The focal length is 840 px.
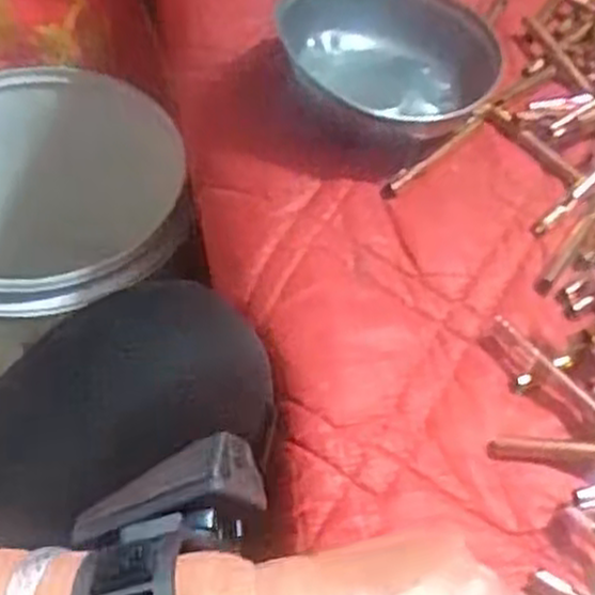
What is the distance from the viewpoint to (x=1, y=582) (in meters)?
0.288

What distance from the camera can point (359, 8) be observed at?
0.563 m

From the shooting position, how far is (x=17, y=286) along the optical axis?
2.258 ft

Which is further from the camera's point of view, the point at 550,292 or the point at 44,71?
the point at 44,71

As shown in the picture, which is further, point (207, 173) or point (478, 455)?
point (207, 173)

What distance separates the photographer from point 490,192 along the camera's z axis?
1.658ft

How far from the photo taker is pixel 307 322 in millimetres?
444

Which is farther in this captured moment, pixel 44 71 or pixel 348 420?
pixel 44 71

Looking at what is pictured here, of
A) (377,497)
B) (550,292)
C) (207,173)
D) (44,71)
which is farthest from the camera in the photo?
(44,71)

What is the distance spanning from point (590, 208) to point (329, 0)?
0.719ft

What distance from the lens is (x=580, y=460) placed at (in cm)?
39.8

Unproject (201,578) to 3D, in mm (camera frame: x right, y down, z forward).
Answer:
(-32, 93, 276)

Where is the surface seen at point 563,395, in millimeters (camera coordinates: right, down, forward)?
(137, 51, 426)

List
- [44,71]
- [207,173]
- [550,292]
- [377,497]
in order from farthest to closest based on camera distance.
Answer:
[44,71], [207,173], [550,292], [377,497]

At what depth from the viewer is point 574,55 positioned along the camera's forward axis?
1.950ft

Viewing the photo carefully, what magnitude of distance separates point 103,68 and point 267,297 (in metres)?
0.502

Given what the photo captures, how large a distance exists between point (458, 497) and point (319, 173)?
0.714 feet

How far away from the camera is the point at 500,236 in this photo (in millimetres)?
491

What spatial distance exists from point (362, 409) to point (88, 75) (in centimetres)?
58.2

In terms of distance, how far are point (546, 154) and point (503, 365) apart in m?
0.167

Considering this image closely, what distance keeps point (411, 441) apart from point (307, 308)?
9.2 centimetres

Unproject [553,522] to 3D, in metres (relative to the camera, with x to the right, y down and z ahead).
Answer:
(0.120, 0.105, 0.385)

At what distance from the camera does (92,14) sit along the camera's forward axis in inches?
32.25
